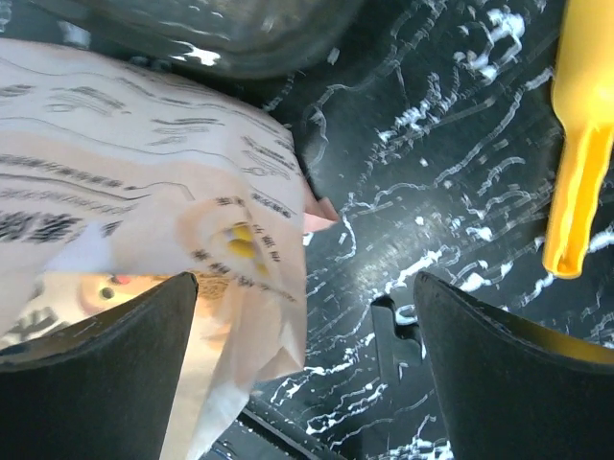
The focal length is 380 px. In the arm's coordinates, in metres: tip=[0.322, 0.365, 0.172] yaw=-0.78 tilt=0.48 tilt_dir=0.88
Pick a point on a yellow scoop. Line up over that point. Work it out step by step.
Yellow scoop: pixel (582, 88)
Spot straight below the gripper: (318, 179)
Error right in the image ≈ 0.169 m
Error up in the image ≈ 0.068 m
Image right, in the arm's axes = (cos(yaw), sin(yaw)) = (cos(-0.78), sin(-0.78)) = (0.711, -0.703)
Image up, in the arm's axes = (-sin(yaw), cos(yaw)) = (0.703, 0.711)
Move = error right × image right + error up × image up = 0.169 × (0.711, -0.703) + 0.068 × (0.703, 0.711) = (0.168, -0.070) m
Target = tip + move = (0.322, 0.365) + (0.168, -0.070) = (0.490, 0.295) m
Length of the move = √(0.168² + (-0.070)²) = 0.182 m
Lined up before the move (within 0.02 m)? 0.182 ≥ 0.02, so no
